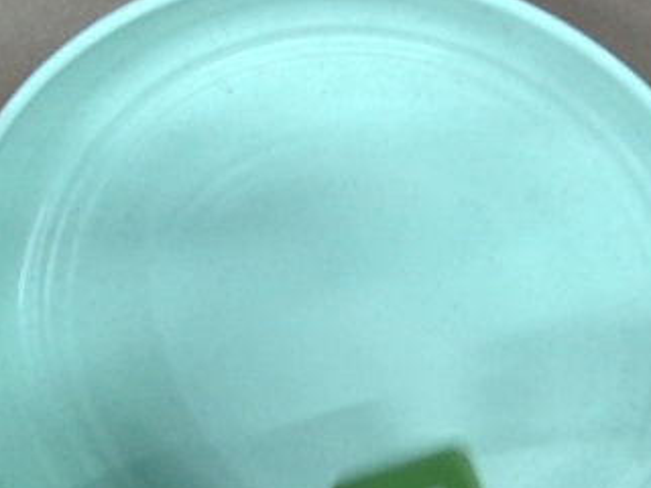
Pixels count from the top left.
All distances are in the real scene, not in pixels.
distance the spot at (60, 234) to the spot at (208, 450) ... 3in.
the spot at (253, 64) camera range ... 7in.
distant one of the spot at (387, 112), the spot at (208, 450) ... The spot at (208, 450).
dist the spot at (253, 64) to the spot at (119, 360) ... 4in.
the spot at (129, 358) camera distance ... 9in.
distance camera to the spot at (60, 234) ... 8in.
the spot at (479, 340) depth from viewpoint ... 8in.
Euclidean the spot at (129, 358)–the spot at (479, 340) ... 4in.
